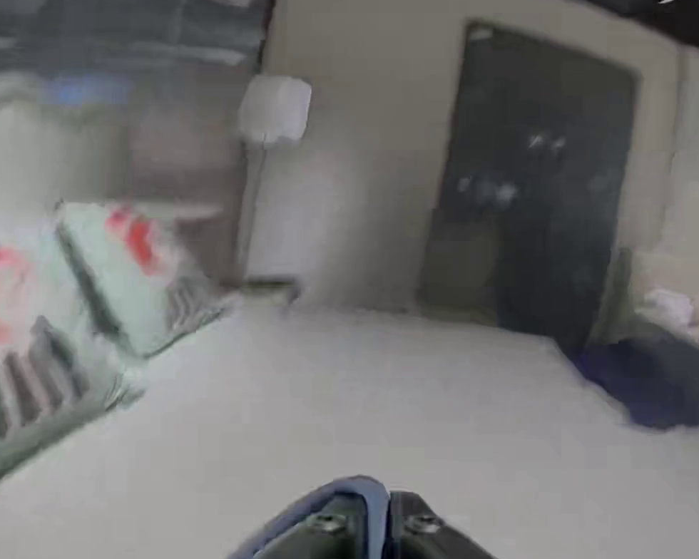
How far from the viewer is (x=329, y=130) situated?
271.9 centimetres

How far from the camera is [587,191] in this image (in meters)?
2.655

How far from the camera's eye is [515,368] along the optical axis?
994 mm

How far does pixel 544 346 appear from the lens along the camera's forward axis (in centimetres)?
121.0

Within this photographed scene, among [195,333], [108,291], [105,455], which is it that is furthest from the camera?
[195,333]

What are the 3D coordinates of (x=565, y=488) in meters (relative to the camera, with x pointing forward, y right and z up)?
(0.507, 0.333, -0.314)

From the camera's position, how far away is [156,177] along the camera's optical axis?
1700 millimetres

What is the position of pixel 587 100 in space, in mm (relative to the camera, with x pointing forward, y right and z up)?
(2520, 1718, 1397)

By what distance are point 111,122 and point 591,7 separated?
3.287 meters

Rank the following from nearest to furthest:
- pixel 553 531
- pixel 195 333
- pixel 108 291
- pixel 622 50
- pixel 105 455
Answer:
pixel 553 531 → pixel 105 455 → pixel 108 291 → pixel 195 333 → pixel 622 50

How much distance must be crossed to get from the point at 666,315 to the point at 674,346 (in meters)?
0.412

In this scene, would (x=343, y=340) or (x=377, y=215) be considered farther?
(x=377, y=215)

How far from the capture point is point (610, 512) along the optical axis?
443 millimetres

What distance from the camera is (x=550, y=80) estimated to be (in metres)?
2.526

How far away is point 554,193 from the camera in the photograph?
8.814 ft

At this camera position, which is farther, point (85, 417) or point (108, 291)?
point (108, 291)

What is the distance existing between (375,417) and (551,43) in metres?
3.043

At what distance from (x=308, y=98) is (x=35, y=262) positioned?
6.021ft

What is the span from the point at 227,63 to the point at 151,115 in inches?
34.29

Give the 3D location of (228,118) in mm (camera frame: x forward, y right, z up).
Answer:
(2367, -753, 1011)

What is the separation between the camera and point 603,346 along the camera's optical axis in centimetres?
117.5

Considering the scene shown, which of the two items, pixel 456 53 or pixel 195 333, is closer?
pixel 195 333

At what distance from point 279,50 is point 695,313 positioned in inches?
136.24
